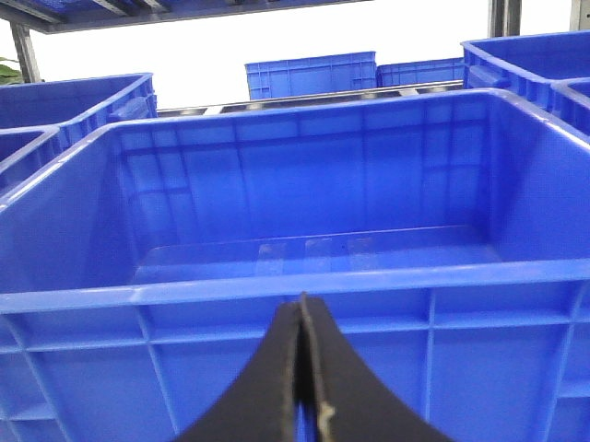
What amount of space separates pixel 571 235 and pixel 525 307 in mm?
160

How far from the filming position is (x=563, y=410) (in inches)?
9.42

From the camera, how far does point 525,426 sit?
247mm

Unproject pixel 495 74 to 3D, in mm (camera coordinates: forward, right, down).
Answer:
(598, 258, -180)

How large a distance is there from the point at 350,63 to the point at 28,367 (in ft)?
4.369

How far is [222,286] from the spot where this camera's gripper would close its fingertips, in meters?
0.102

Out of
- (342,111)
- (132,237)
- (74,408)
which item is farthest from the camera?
(132,237)

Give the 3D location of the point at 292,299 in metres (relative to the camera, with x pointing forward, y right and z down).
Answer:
(0.209, -0.003, 0.041)

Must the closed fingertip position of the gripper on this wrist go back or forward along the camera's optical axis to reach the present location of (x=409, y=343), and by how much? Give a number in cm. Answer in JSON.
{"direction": "forward", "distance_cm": 10.5}

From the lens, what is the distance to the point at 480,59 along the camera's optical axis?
0.646m

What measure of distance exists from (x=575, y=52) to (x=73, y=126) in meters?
0.762

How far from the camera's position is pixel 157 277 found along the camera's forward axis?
19.73 inches

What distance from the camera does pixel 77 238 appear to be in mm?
406

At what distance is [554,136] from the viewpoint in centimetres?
34.9

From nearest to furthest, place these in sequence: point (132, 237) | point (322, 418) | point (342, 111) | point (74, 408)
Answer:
1. point (322, 418)
2. point (74, 408)
3. point (342, 111)
4. point (132, 237)

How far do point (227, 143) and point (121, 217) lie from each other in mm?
141

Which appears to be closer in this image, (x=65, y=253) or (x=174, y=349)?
(x=174, y=349)

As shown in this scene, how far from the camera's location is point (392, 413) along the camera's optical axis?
0.221 ft

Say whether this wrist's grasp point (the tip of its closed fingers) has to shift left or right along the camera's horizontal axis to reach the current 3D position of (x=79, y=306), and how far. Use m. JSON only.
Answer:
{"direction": "left", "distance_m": 0.103}

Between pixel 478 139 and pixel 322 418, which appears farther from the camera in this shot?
pixel 478 139

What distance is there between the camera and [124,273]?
48.9 cm

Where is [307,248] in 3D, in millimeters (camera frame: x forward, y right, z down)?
(524, 10, 43)

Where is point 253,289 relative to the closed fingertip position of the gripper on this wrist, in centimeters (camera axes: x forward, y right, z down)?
(9.2, -2.2, 0.5)

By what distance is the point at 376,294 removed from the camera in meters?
0.209

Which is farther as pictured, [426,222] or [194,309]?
[426,222]

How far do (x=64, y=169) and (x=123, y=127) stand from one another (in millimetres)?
107

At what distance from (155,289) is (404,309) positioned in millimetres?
119
